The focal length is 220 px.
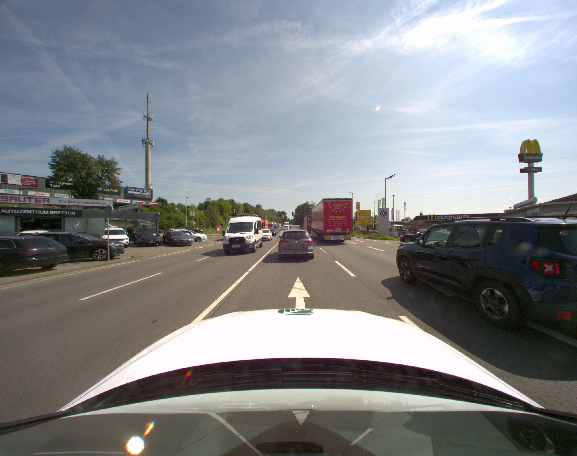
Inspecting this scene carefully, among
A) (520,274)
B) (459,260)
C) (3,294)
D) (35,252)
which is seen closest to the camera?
(520,274)

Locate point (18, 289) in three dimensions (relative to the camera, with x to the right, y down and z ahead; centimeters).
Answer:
(-797, 179, 628)

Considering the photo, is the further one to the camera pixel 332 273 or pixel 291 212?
pixel 291 212

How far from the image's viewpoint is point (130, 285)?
6.38 m

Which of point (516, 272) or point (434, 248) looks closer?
point (516, 272)

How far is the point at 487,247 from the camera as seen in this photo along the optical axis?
3459 millimetres

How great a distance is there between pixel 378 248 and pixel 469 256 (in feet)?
37.8

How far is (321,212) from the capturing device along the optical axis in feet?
61.8

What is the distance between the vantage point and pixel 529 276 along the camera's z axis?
2.72 metres

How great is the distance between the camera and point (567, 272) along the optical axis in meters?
2.62

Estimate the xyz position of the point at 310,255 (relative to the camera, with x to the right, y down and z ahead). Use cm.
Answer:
(81, 132, 987)

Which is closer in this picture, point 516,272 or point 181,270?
point 516,272

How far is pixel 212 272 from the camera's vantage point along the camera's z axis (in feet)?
25.4

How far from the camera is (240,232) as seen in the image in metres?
14.3

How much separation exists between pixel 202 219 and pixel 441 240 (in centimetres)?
6354

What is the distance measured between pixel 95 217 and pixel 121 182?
104ft

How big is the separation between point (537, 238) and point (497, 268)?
60cm

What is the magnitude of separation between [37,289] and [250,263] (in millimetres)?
6388

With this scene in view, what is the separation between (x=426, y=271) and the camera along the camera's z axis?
4.91 metres

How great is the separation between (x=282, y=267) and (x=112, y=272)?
672 cm

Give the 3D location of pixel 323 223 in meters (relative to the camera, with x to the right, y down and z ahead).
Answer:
(2.63, -0.27, 18.20)

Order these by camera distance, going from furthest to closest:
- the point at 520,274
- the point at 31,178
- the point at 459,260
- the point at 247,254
the point at 31,178 → the point at 247,254 → the point at 459,260 → the point at 520,274

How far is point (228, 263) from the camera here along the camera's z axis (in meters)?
9.64
